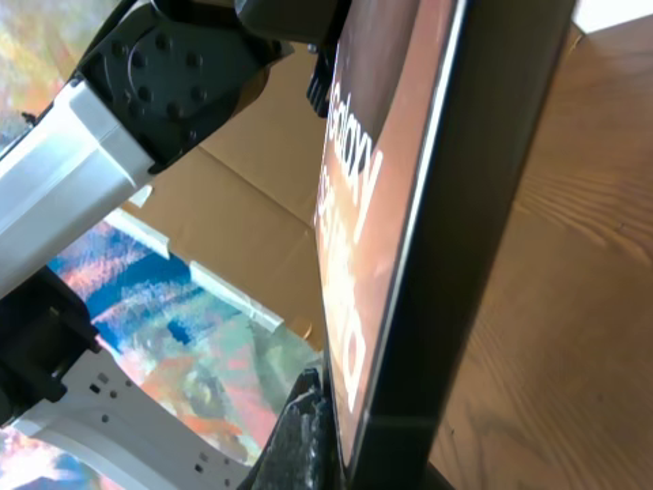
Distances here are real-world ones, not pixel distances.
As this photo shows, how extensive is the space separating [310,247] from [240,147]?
9.47 inches

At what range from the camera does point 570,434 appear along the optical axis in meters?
0.352

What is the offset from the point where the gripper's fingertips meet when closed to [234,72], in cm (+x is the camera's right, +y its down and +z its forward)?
(-4.6, -12.1, 12.6)

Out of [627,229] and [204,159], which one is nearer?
[627,229]

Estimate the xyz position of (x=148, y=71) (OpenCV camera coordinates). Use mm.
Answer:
(-88, -86, 218)

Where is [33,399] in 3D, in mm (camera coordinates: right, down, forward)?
(-202, 106, 301)

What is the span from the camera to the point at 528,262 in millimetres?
533

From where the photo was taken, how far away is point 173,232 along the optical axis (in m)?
0.880

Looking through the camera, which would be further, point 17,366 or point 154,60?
point 17,366

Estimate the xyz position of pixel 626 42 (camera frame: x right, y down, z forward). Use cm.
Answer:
(44.7, -30.1, 65.1)

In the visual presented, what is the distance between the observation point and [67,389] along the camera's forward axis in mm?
318

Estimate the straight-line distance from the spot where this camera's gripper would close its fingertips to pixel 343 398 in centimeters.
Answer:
2.2

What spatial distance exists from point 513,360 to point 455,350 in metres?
0.449

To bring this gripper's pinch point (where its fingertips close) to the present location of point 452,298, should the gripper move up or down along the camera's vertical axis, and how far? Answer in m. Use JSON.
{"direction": "up", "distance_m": 0.028}

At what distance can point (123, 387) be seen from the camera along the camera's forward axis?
351 millimetres

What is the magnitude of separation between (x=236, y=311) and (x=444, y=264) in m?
0.923

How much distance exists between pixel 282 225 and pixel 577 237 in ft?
1.790

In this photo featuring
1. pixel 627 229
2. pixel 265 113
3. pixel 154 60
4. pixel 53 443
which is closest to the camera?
pixel 154 60

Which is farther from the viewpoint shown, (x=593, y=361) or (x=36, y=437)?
(x=593, y=361)

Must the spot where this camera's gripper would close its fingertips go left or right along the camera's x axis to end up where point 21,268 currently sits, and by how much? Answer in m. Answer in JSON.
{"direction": "left", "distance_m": 0.188}

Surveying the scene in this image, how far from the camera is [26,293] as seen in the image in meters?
0.318

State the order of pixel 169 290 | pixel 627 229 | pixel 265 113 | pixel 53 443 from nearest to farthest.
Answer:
pixel 53 443 < pixel 627 229 < pixel 265 113 < pixel 169 290

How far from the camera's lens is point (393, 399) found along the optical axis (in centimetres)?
6.0

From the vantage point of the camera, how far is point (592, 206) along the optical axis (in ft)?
1.630

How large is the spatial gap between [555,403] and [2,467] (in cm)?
123.6

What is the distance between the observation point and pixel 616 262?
16.48 inches

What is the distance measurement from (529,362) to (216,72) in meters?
0.391
